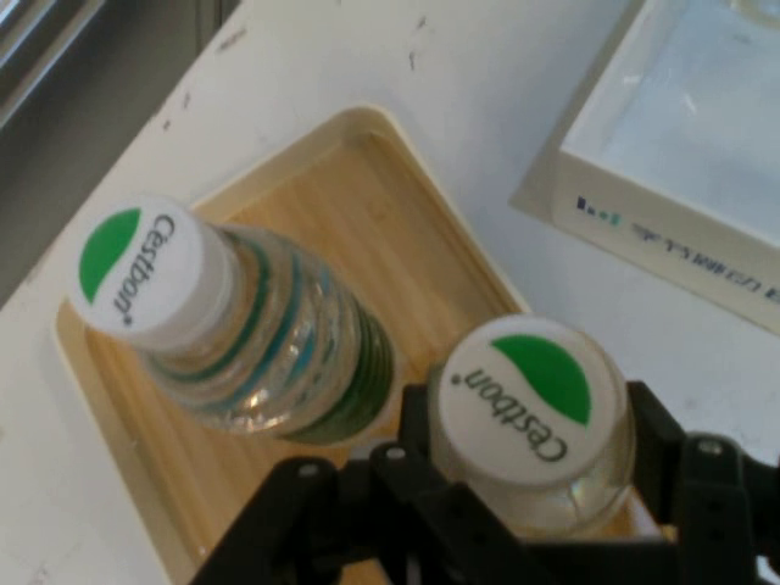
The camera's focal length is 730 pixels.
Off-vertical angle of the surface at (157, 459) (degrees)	83
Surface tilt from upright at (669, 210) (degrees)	3
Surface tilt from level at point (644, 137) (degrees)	1
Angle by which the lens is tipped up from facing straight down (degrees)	18
